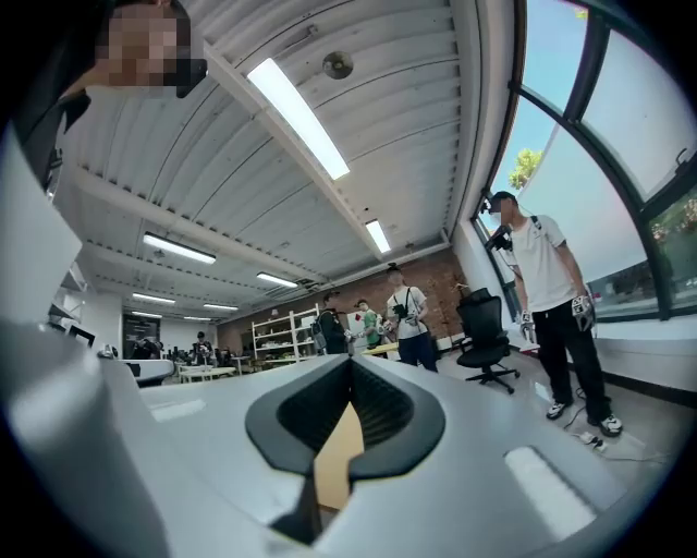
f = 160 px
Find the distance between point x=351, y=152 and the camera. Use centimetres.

161.3

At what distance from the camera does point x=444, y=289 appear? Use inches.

142.6

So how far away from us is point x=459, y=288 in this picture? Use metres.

3.452

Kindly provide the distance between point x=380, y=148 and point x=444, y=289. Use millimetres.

3289

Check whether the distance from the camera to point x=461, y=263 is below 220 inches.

Yes

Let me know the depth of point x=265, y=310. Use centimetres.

482.6

